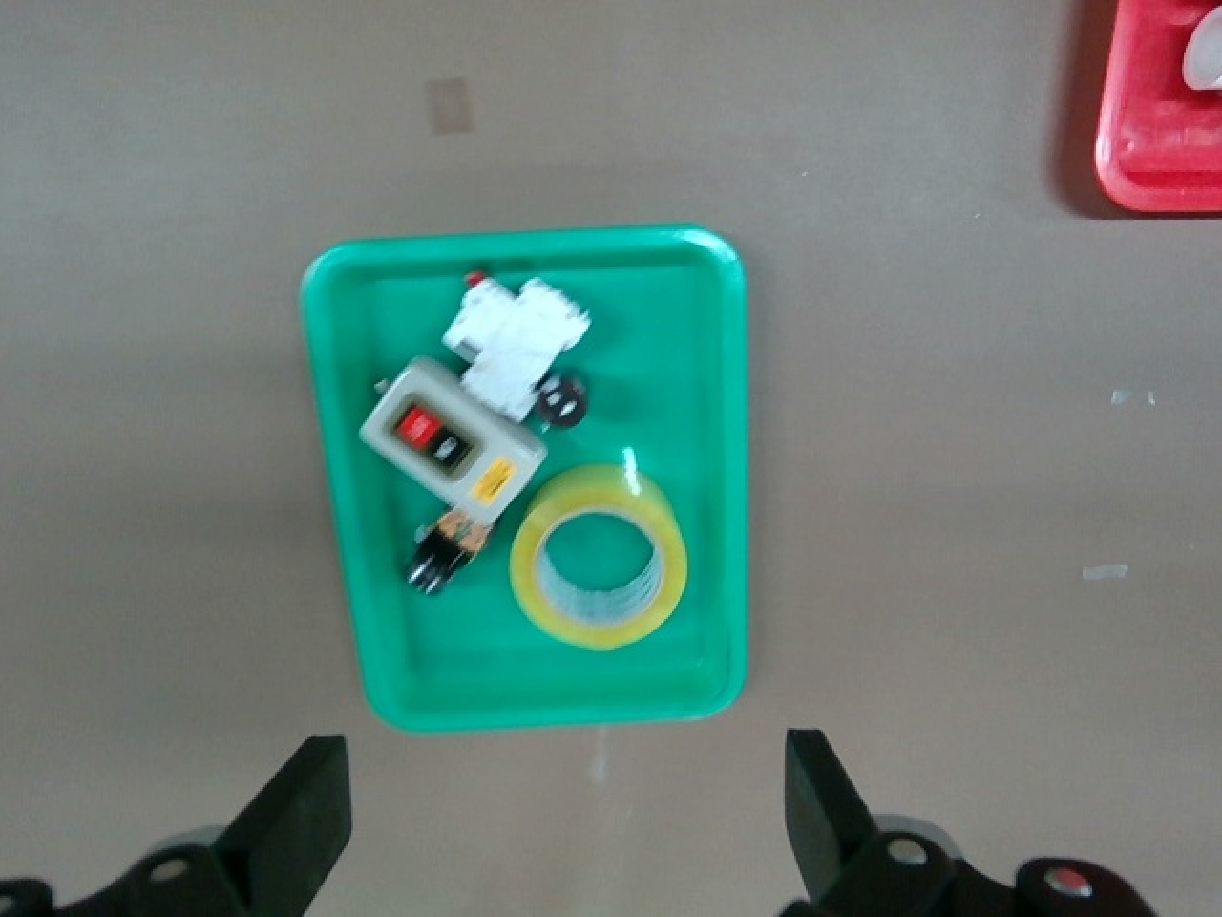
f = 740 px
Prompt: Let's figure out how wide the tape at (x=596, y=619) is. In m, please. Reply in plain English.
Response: The tape at (x=596, y=619) has a width of 0.109 m.

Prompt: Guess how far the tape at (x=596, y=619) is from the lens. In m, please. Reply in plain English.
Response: The estimated depth of the tape at (x=596, y=619) from the camera is 0.483 m.

